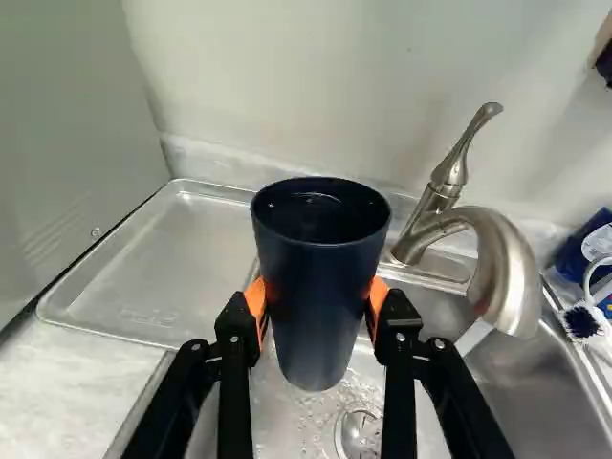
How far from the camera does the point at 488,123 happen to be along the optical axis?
0.36 metres

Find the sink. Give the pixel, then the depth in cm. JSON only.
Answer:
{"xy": [497, 383], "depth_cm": 45.6}

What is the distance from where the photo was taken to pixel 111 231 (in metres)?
0.35

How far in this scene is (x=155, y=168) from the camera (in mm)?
410

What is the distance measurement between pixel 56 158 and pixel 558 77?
2.155 ft

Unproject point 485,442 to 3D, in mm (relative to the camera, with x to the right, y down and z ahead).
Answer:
(60, 72, 78)

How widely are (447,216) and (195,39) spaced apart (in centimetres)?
45.3

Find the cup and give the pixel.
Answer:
[320, 257]

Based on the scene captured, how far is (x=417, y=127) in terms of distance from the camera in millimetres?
383

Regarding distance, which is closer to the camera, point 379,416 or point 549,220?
point 379,416

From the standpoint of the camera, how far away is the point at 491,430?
8.2 centimetres

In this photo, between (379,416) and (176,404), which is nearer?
(176,404)

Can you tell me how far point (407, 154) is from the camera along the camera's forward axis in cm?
41.4

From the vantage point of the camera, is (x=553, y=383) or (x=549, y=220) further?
(x=549, y=220)

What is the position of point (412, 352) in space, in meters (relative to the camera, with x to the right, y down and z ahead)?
(0.050, 0.057, 0.116)

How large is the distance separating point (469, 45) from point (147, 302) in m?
0.56

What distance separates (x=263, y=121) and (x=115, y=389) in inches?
16.98

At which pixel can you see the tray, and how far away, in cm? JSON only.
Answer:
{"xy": [163, 257], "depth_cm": 36.6}

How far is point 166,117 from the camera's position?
1.435ft

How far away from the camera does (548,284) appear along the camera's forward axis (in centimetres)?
46.5
